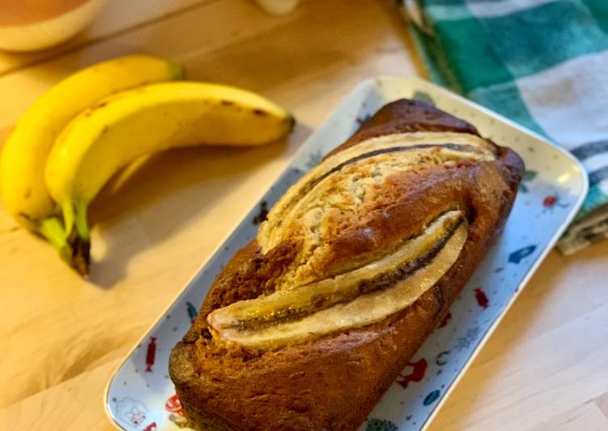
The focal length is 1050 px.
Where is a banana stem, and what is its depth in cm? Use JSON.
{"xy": [80, 240], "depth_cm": 58.8}
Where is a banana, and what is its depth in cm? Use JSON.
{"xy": [150, 135], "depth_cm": 62.4}
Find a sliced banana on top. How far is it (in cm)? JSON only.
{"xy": [346, 292], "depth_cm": 50.7}
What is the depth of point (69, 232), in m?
0.587
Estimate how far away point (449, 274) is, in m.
0.533
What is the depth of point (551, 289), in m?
0.593
